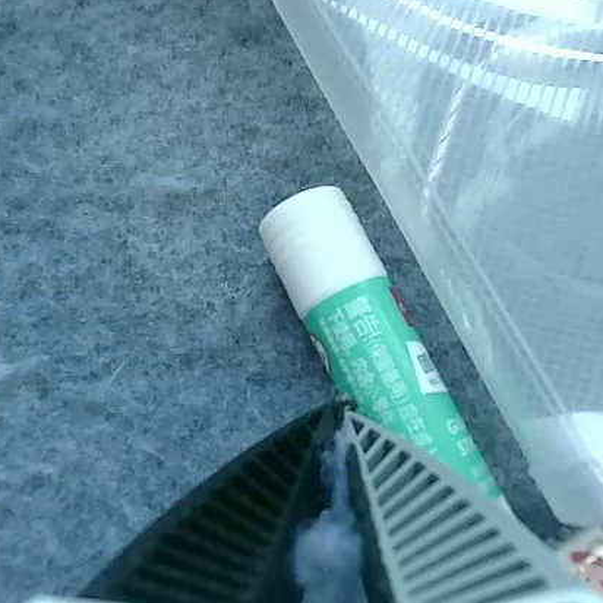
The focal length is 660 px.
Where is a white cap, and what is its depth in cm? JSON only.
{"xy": [322, 249], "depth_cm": 13.3}
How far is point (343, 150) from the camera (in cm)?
15.1
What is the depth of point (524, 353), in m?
0.14
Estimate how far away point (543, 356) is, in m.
0.14
